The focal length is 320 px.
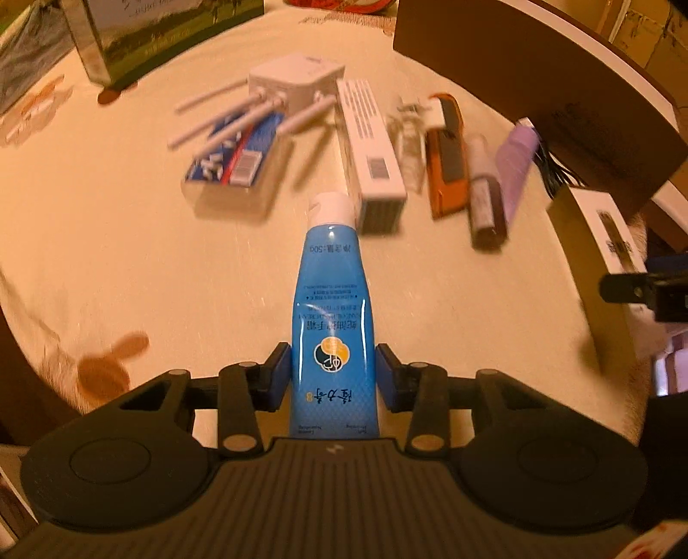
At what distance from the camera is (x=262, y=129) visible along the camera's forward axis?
0.203 m

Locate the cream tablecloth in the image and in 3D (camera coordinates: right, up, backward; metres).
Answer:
(107, 241), at (-0.169, 0.024, -0.196)

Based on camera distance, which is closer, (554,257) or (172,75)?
(554,257)

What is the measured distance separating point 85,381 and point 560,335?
0.314 m

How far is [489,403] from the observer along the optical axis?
73mm

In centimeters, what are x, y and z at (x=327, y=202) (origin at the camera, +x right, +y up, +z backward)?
(-0.4, 4.0, -17.8)

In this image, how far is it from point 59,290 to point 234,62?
0.305 m

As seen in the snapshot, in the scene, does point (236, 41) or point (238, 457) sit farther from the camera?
point (236, 41)

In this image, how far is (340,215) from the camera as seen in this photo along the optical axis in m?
0.172

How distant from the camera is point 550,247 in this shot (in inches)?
8.22

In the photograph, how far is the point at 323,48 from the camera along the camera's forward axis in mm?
326

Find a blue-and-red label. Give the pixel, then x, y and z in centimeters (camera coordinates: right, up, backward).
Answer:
(232,159), at (-6.5, 7.2, -18.8)

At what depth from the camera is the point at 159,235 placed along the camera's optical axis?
7.83 inches

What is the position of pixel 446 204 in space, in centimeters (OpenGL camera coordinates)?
(7.6, 4.6, -20.5)

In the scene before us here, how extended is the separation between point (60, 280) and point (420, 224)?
0.890 ft

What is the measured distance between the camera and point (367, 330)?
0.139m

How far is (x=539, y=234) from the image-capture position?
0.214 metres

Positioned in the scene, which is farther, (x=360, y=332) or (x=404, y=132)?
(x=404, y=132)

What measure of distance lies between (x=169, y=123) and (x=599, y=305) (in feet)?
1.291

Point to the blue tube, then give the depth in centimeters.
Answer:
(332, 326), 13.8 centimeters
